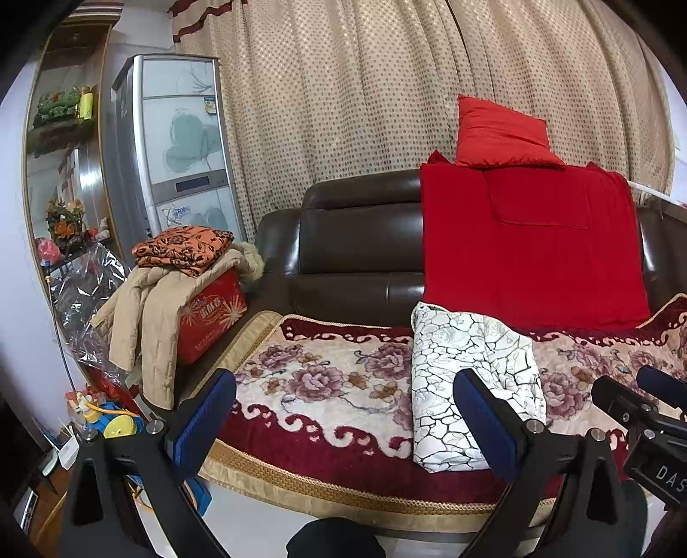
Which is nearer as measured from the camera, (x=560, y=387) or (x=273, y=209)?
(x=560, y=387)

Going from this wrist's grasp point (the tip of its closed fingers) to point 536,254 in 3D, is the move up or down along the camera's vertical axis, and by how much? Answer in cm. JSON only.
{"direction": "up", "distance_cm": 16.3}

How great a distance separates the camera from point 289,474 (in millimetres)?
408

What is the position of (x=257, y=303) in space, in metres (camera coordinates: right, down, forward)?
(-0.303, 0.028, 0.909)

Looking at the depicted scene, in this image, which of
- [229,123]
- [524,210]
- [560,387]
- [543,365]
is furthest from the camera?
[229,123]

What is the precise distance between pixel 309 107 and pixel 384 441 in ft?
4.055

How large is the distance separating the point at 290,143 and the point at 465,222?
2.778ft

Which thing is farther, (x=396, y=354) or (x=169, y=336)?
(x=396, y=354)

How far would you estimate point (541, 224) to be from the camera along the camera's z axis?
64.8 centimetres

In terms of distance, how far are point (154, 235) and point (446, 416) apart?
1133mm

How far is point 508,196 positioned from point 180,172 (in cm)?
129.1

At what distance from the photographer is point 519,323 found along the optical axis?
2.145ft

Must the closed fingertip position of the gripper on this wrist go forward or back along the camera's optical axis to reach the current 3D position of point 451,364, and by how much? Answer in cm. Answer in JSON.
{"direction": "forward", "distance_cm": 30.9}

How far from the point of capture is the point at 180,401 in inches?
21.59

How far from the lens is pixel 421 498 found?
1.050ft

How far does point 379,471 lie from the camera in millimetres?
373

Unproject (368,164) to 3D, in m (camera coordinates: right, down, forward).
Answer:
(0.110, -0.558, 1.020)

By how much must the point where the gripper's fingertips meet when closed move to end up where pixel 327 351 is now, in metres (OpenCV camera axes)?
(-0.042, 0.120, 0.585)

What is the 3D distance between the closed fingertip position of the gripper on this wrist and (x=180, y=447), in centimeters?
8.7

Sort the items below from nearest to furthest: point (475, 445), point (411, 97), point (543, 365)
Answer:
point (475, 445)
point (543, 365)
point (411, 97)

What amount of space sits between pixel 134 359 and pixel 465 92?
1.494 m

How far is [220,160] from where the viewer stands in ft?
3.523

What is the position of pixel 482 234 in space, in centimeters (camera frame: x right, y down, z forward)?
(43.8, -19.2, 72.7)

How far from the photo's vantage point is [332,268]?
96.1 cm

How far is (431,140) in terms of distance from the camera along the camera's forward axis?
908mm

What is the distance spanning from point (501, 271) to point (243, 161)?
1258 millimetres

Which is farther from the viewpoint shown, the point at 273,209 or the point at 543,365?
the point at 273,209
